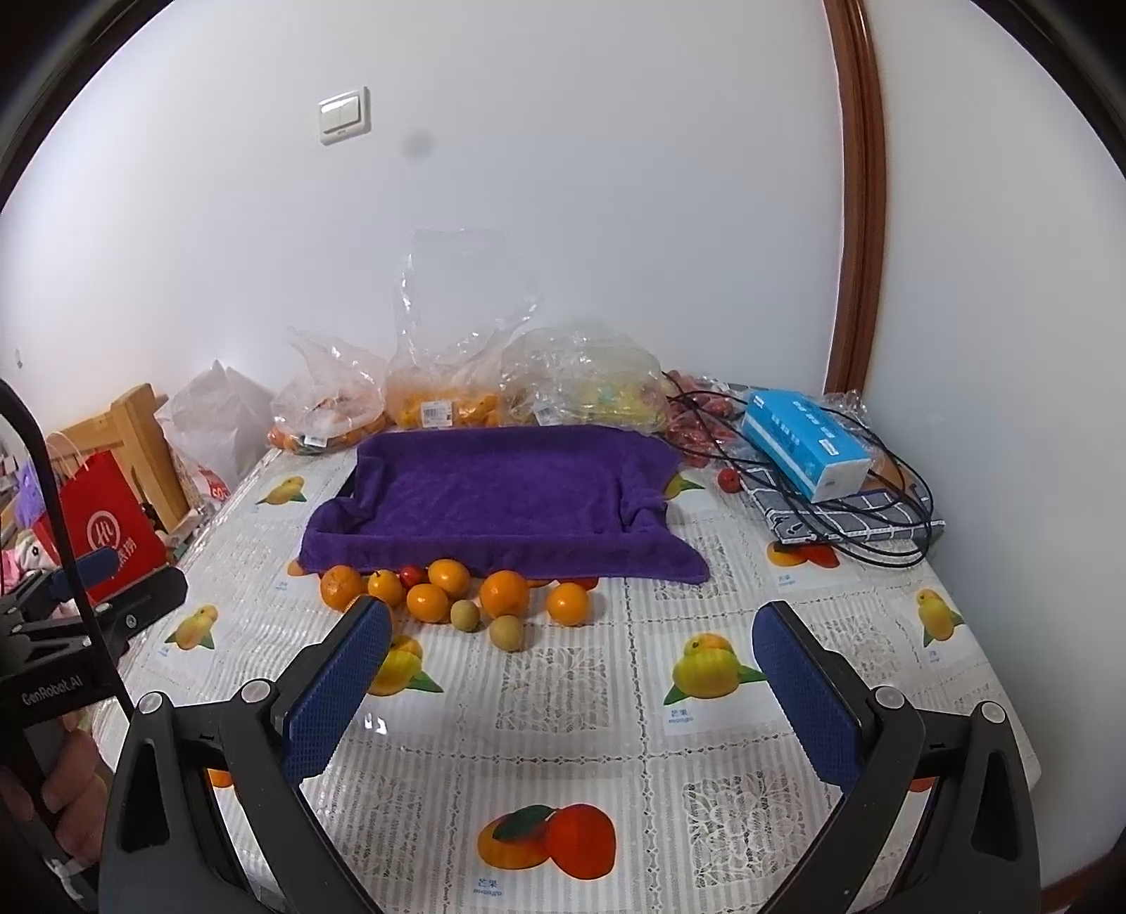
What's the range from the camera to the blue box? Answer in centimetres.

42.8cm

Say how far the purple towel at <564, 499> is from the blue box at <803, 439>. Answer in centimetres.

27.2cm

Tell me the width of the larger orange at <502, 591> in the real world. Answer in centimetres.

4.0cm

